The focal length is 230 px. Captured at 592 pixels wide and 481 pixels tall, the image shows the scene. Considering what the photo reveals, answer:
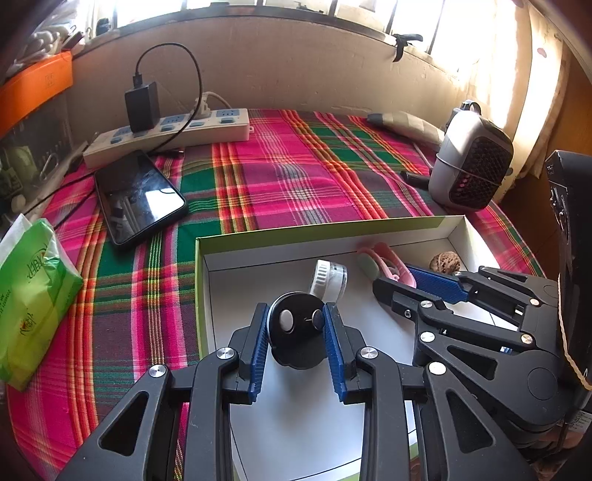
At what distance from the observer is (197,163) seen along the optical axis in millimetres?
224

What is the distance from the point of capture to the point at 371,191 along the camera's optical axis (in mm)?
239

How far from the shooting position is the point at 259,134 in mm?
290

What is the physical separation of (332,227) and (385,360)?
9.3 centimetres

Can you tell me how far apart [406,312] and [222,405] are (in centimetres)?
10.7

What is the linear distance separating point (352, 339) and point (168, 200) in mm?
179

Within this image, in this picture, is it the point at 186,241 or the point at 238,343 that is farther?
the point at 186,241

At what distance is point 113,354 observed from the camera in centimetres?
10.0

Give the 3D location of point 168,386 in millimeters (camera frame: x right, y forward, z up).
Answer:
(-44, 59, -46)

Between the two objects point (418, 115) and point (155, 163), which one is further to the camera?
point (418, 115)

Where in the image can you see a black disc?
[292,333]

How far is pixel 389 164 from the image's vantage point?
29.6cm

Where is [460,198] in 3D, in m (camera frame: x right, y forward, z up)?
(0.208, 0.227, 0.067)

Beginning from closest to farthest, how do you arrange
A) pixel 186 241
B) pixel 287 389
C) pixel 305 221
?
pixel 287 389 < pixel 186 241 < pixel 305 221

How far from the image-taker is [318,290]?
0.128 meters

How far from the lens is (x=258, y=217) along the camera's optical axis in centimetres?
18.7

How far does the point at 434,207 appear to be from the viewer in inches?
9.59

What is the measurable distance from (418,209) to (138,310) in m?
0.286
